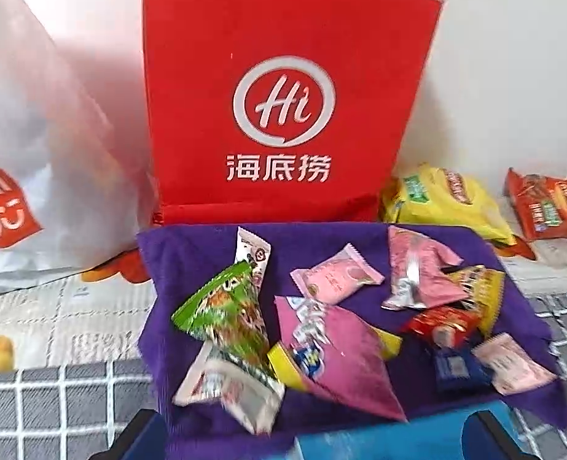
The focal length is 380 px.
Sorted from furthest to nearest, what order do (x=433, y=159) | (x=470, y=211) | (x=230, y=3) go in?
1. (x=433, y=159)
2. (x=470, y=211)
3. (x=230, y=3)

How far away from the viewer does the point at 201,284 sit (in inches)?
12.67

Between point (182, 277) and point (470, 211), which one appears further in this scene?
point (470, 211)

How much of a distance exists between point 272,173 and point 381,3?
18.3 cm

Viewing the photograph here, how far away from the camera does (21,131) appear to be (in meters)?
0.226

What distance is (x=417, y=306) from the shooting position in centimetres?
32.0

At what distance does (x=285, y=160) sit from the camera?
34.5cm

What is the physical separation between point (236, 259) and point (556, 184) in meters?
0.529

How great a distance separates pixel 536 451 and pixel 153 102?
441mm

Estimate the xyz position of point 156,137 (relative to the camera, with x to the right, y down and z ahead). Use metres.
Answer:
(-0.109, -0.083, 0.309)

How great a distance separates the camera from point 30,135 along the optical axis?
9.17 inches

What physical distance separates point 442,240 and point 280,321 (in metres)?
0.224

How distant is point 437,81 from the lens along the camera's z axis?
1.438ft

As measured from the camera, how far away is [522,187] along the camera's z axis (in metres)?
0.497

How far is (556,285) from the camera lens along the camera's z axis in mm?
400

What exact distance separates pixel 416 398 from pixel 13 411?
0.332 metres

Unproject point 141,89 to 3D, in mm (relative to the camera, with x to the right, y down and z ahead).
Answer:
(-156, -161, 378)

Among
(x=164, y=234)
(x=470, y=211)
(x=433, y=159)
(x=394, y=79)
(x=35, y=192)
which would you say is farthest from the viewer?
(x=433, y=159)

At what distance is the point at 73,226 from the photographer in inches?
11.98

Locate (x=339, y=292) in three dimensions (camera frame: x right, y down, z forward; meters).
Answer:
(0.049, 0.055, 0.326)

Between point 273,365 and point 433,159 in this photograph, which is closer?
point 273,365

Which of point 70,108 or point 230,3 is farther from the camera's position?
point 70,108

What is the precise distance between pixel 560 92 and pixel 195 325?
2.008 ft
